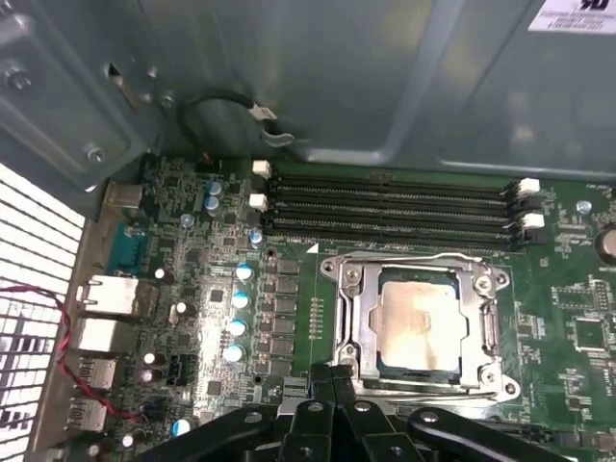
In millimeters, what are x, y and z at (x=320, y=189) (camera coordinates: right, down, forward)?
(9, -27, 222)

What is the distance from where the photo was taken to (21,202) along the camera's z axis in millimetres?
139

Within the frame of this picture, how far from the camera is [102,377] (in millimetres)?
177

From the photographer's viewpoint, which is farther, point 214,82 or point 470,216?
point 470,216

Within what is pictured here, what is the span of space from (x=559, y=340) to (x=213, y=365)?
180mm

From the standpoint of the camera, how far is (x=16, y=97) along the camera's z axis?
11.8cm

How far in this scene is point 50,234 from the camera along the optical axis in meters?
0.155

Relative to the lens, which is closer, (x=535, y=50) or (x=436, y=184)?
(x=535, y=50)

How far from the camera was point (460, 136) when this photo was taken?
0.643 ft

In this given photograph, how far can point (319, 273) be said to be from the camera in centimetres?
20.7

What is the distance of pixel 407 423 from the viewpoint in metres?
0.109

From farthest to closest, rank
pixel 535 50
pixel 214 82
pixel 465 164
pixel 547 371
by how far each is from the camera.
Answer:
pixel 465 164
pixel 547 371
pixel 214 82
pixel 535 50

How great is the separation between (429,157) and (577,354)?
5.09 inches

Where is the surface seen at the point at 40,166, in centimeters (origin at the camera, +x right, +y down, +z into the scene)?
(-10.2, -2.7, 14.5)

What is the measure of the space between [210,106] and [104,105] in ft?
0.170

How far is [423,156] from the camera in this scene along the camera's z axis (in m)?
0.217

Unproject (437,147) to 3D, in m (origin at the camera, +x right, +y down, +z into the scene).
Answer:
(0.072, -0.048, 0.207)

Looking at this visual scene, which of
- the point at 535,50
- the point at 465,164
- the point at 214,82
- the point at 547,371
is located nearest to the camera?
the point at 535,50

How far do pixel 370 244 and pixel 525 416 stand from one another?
0.114 m

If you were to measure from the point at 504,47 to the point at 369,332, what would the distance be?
0.446 ft

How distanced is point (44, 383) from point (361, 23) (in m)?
0.190

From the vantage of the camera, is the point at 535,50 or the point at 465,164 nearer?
the point at 535,50

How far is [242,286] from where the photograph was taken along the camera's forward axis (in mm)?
204
